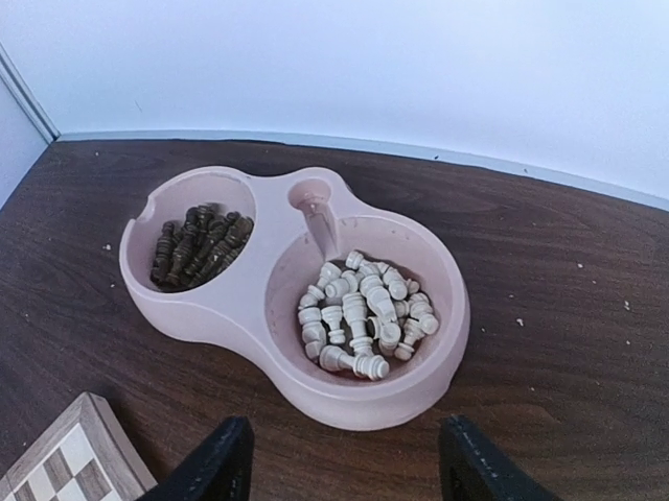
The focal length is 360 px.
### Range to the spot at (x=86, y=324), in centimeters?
28.7 centimetres.

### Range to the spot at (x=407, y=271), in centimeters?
26.2 centimetres.

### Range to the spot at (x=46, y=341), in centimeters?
27.9 centimetres.

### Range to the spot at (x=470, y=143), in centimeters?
35.5 centimetres.

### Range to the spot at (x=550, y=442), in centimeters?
19.6 centimetres.

